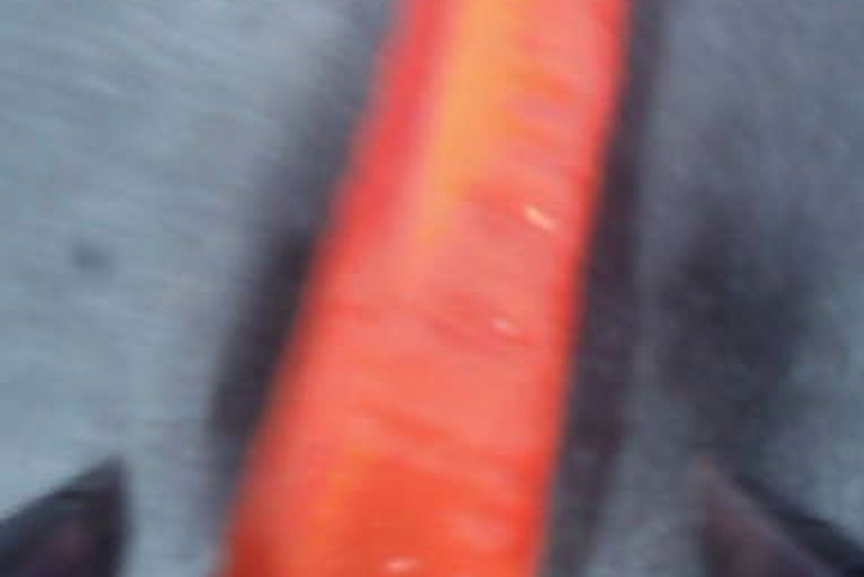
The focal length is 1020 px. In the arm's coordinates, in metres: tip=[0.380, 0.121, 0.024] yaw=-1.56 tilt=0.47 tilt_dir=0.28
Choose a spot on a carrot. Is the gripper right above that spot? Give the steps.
Carrot: pixel (430, 338)
Going straight down, the gripper lands at: (415, 485)
Offset right in the picture ≈ 0.004 m
Offset up in the picture ≈ 0.019 m
Picture right, in the arm's axes = (cos(yaw), sin(yaw)) = (cos(-1.56), sin(-1.56)) = (0.011, -1.000)
Picture up, in the arm's axes = (-sin(yaw), cos(yaw)) = (1.000, 0.011)
Move = offset right × picture right + offset up × picture up = 0.004 × (0.011, -1.000) + 0.019 × (1.000, 0.011) = (0.019, -0.004) m
New position = tip + move = (0.380, 0.121) + (0.019, -0.004) = (0.399, 0.117) m
Distance to move = √(0.019² + (-0.004)²) = 0.019 m
Lined up (within 0.02 m)? 0.019 < 0.02, so yes
